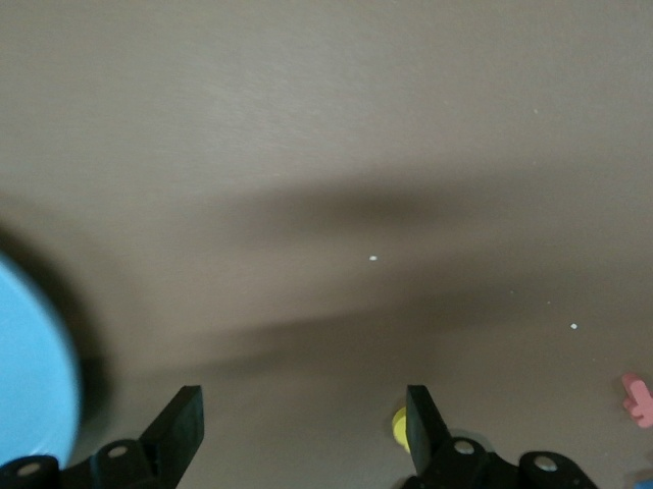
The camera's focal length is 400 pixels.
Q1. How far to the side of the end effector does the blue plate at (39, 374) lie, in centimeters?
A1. left by 15.2

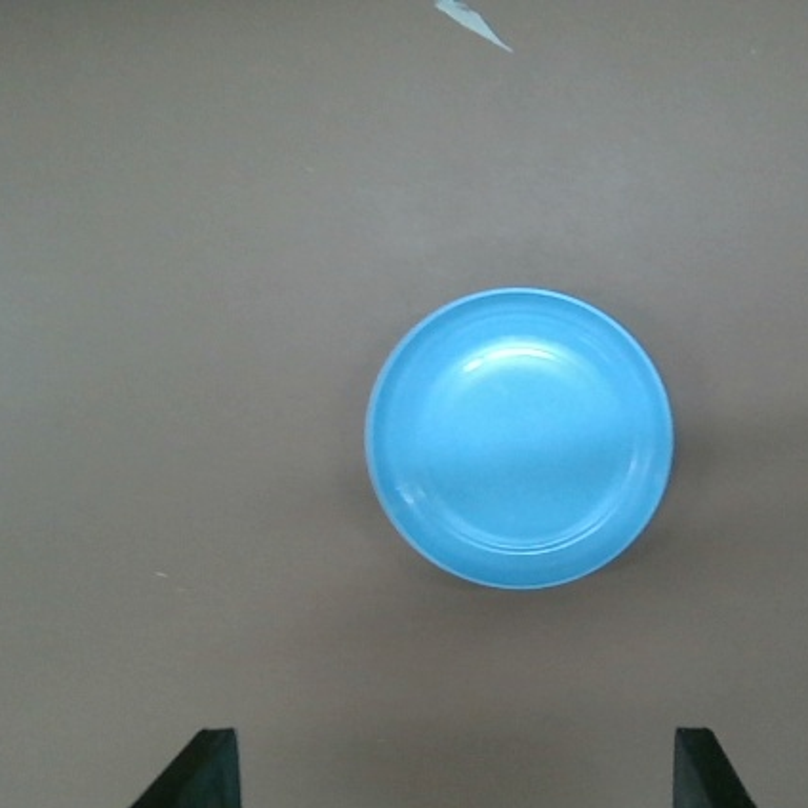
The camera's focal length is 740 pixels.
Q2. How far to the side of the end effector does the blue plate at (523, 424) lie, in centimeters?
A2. right by 2.2

